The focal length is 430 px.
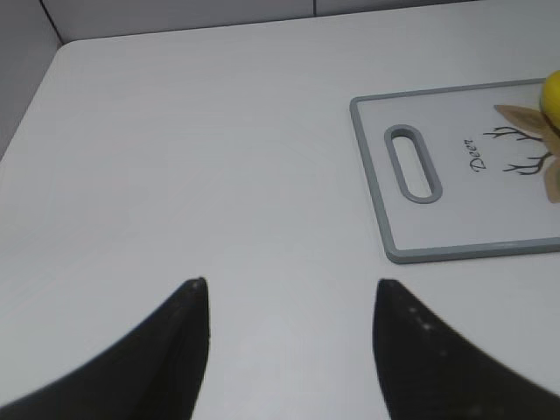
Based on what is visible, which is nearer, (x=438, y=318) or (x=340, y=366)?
(x=438, y=318)

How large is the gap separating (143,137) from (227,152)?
0.359 ft

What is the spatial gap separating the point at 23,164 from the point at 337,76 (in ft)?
1.297

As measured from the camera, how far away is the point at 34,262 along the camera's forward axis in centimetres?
41.3

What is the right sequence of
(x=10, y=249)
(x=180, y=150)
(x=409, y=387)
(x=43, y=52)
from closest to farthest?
(x=409, y=387), (x=10, y=249), (x=180, y=150), (x=43, y=52)

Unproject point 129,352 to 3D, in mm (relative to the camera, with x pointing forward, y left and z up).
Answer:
(81, 29, -29)

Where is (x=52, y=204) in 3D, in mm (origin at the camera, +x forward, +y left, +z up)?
(459, 244, -9)

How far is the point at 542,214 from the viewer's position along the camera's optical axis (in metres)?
0.396

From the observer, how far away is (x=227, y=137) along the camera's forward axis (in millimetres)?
504

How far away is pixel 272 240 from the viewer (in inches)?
16.06

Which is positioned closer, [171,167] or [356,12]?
[171,167]

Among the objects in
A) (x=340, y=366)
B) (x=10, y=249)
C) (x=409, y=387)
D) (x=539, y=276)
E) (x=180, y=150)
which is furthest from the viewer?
(x=180, y=150)

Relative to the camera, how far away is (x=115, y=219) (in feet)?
1.444

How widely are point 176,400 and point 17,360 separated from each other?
339 mm

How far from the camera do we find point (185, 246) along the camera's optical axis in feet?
1.350

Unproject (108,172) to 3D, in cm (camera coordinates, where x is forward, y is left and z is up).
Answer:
(48.3, 19.4, 2.6)

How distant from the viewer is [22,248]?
1.395 feet

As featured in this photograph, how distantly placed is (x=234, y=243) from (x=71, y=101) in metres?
0.333

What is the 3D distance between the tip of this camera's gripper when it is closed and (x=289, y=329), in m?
0.244

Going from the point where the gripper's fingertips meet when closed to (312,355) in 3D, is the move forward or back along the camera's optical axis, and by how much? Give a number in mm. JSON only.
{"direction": "forward", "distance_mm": 217}

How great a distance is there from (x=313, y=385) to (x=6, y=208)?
0.368m

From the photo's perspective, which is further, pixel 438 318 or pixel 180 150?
pixel 180 150

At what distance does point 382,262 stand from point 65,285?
11.37 inches

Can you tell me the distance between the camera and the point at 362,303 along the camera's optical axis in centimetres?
36.2

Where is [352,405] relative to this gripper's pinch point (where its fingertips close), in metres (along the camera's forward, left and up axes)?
(0.193, -0.048, -0.119)

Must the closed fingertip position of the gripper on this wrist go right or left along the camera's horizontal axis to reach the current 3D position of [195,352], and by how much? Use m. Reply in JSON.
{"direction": "left", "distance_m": 0.023}

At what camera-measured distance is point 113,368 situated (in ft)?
0.247
